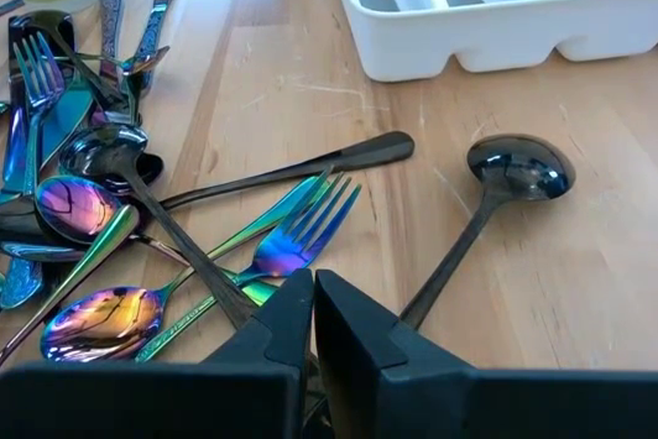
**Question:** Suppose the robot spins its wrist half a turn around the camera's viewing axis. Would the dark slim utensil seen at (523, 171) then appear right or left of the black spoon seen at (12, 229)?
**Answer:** left

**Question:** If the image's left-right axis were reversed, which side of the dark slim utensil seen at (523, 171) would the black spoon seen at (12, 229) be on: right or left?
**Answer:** right

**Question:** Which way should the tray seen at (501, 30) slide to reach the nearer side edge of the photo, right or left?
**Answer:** right

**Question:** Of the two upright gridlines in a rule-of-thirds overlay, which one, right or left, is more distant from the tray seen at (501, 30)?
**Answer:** left

